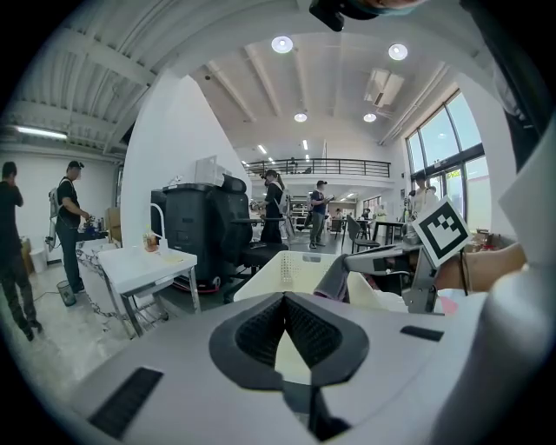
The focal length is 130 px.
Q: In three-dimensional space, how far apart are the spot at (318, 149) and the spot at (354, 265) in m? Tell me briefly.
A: Close to 7.39 m.
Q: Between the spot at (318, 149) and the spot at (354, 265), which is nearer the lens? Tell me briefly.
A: Should be the spot at (354, 265).
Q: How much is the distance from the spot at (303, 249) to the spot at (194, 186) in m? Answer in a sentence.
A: It's about 2.56 m.
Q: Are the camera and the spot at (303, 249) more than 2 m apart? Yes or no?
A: Yes.
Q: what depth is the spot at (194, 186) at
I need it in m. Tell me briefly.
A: Approximately 1.01 m.
